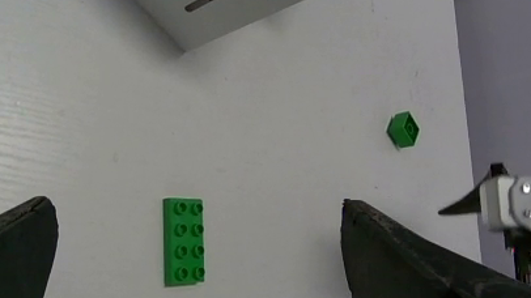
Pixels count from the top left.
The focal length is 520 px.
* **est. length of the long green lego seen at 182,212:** 6 centimetres.
